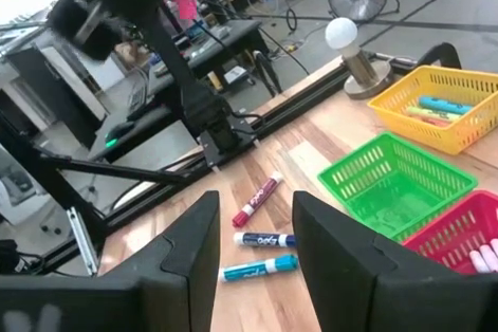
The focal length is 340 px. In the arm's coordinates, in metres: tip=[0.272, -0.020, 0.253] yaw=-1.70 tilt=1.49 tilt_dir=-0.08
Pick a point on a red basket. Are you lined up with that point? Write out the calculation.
Red basket: at (486, 217)
Spot straight below the gripper: below the image
Error right in the image ~ 0.140 m
Error up in the image ~ 0.159 m
Image right, in the arm's axes = (cos(yaw), sin(yaw)) = (cos(-1.70), sin(-1.70)) = (-0.129, -0.992)
Image up, in the arm's axes = (-sin(yaw), cos(yaw)) = (0.992, -0.129)
Move = error right * image right + error up * image up = 0.140 * (-0.129, -0.992) + 0.159 * (0.992, -0.129) = (0.140, -0.159) m
Target = tip + move = (0.272, -0.020) + (0.140, -0.159) = (0.412, -0.179) m
Length of the move = sqrt(0.140**2 + (-0.159)**2) = 0.212 m
Lined up (within 0.02 m)? 0.212 >= 0.02, so no
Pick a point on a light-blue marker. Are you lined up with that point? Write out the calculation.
Light-blue marker: at (283, 263)
Spot straight below the gripper: below the image
Error right in the image ~ -0.064 m
Error up in the image ~ 0.226 m
Image right, in the arm's axes = (cos(yaw), sin(yaw)) = (cos(-1.70), sin(-1.70)) = (-0.129, -0.992)
Image up, in the arm's axes = (-sin(yaw), cos(yaw)) = (0.992, -0.129)
Move = error right * image right + error up * image up = -0.064 * (-0.129, -0.992) + 0.226 * (0.992, -0.129) = (0.232, 0.034) m
Target = tip + move = (0.272, -0.020) + (0.232, 0.034) = (0.504, 0.014) m
Length of the move = sqrt(0.232**2 + 0.034**2) = 0.234 m
Lined up (within 0.02 m)? 0.234 >= 0.02, so no
